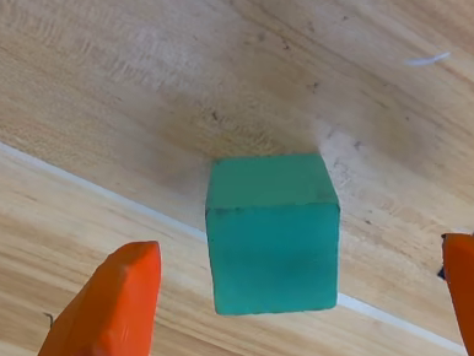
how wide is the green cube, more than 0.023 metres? yes
